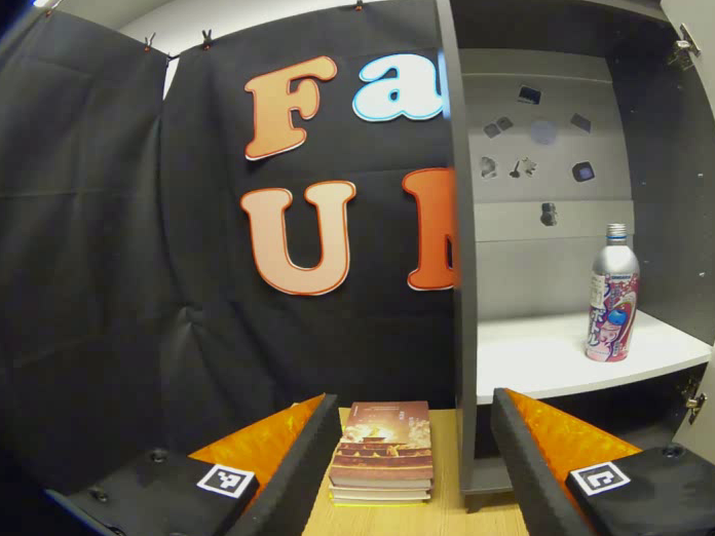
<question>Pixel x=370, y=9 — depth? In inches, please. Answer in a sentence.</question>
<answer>It's 26.4 inches away.</answer>
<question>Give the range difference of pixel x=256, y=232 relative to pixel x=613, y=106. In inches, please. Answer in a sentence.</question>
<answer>My estimate is 14.4 inches.</answer>
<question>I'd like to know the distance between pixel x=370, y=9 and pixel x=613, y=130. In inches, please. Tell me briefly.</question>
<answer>roughly 30.3 inches</answer>
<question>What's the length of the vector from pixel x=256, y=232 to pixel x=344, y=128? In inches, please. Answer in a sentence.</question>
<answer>It comes to 14.4 inches.</answer>
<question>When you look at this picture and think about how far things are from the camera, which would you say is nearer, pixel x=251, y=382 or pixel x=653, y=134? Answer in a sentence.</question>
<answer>It's pixel x=653, y=134.</answer>
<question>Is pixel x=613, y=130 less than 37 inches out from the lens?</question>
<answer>Yep.</answer>
